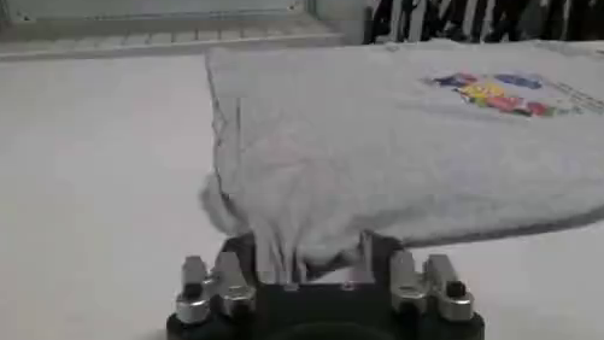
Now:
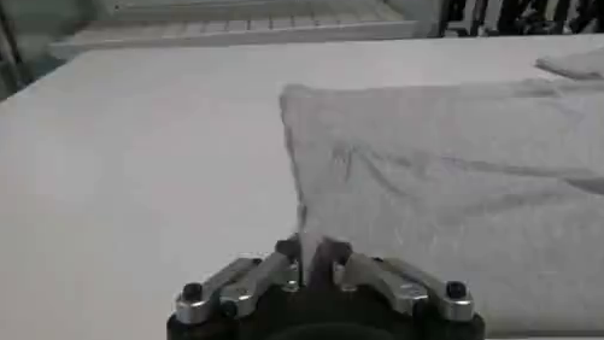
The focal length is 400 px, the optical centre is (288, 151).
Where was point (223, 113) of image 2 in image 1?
[118, 128]
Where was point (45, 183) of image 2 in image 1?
out of view
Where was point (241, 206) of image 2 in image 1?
[118, 237]
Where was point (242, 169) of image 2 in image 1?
[129, 191]
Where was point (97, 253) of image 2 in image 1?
out of view
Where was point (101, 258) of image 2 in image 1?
out of view
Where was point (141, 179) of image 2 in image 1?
out of view
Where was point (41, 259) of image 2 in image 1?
out of view
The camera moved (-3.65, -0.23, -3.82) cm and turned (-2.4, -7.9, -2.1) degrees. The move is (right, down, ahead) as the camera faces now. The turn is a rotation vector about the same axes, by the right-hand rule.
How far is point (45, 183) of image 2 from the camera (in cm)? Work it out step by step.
In image 1: out of view, so can't triangulate
Depth by eye ≈ 32.6 cm
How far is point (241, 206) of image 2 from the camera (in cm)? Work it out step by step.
In image 1: (118, 237)
Lens distortion: small
Corrected for the turn = (118, 237) rotated by (2.4, 7.9, 2.1) degrees = (178, 211)
Disparity in x = 178 − 241 = -63 px
Pixels from centre = 178 − 288 = -110 px
Depth = (focal length × move right − pixels from centre × move ahead) ÷ disparity = (400 × (-3.65) − (-110) × (-3.82)) ÷ (-63) = (-1460 − 420.2) ÷ (-63) = -1880.2 ÷ (-63) = 29.8 cm
